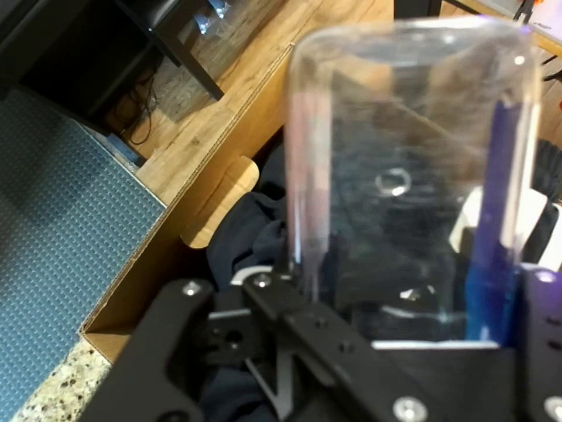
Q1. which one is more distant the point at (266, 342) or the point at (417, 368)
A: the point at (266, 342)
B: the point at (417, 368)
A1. A: the point at (266, 342)

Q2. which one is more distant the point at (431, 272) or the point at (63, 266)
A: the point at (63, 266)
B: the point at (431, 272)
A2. A: the point at (63, 266)

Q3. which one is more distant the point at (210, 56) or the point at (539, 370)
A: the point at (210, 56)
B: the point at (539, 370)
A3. A: the point at (210, 56)

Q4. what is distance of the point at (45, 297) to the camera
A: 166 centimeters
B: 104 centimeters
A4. A: 166 centimeters

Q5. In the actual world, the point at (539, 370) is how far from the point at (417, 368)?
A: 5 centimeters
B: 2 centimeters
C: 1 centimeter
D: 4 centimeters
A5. B: 2 centimeters

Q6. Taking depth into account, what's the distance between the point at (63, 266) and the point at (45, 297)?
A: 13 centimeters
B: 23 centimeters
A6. A: 13 centimeters

